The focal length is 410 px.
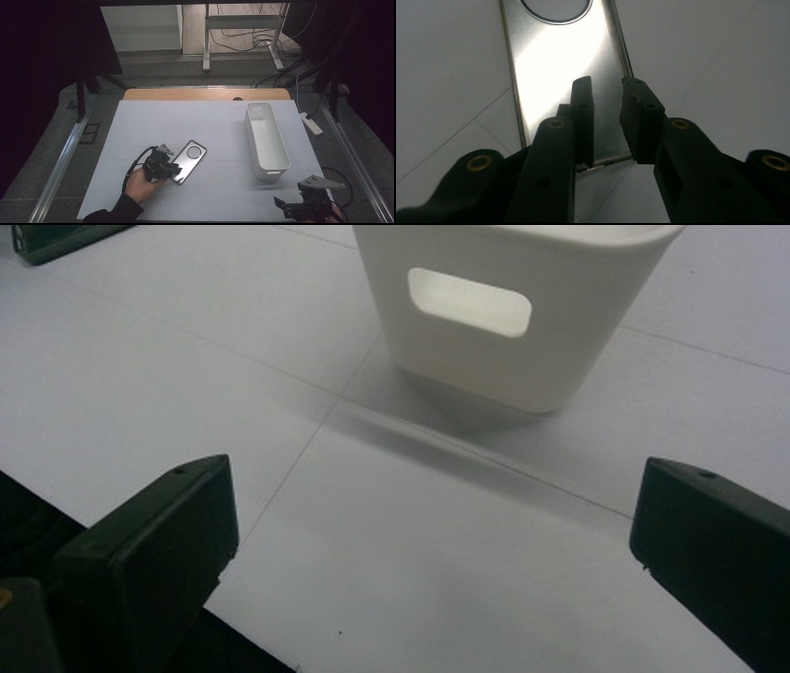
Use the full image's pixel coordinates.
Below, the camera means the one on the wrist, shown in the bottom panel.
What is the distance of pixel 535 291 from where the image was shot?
0.115m

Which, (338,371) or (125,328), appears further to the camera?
(125,328)

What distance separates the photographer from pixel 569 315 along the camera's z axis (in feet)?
0.391

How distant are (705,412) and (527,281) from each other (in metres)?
0.123

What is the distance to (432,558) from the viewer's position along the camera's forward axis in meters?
0.163

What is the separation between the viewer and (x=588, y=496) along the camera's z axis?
6.60 inches

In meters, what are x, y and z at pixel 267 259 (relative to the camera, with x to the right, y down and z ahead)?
(-0.077, -0.116, 0.247)

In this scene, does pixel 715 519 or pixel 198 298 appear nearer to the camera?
pixel 715 519

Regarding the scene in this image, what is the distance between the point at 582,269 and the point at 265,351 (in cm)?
16.3

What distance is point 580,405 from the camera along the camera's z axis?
0.609 ft

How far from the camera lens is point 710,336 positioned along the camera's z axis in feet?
0.638

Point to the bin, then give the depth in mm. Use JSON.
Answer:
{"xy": [503, 309], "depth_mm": 210}

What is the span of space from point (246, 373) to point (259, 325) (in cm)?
3.3

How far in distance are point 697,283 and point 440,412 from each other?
15.3cm

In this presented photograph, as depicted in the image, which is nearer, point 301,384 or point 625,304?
point 625,304

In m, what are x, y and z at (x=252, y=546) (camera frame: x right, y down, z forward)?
(-0.060, 0.042, 0.173)

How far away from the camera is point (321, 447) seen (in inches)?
7.45

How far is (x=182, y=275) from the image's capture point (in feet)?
0.817
